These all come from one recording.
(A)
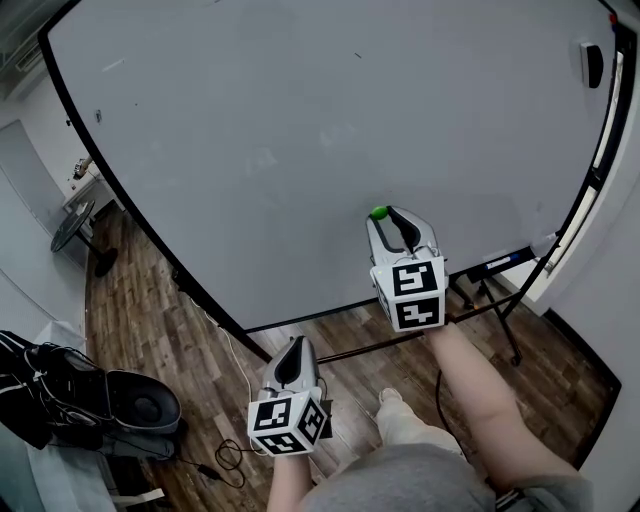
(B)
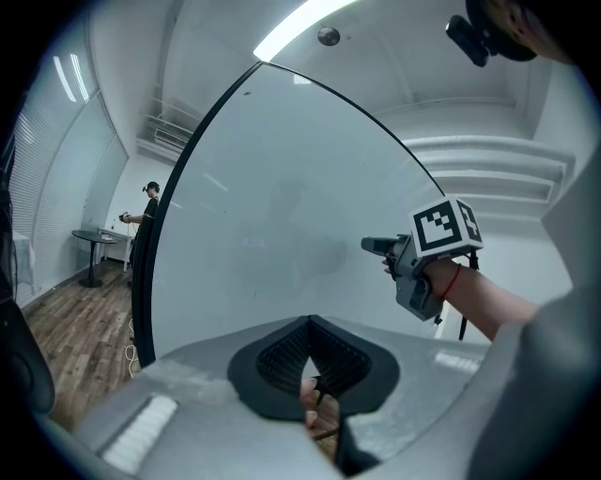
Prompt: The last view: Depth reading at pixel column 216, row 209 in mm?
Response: 228

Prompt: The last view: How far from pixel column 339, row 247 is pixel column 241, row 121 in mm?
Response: 366

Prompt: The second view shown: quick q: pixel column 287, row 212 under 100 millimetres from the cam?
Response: No.

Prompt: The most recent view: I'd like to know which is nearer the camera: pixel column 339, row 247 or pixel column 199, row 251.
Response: pixel column 199, row 251

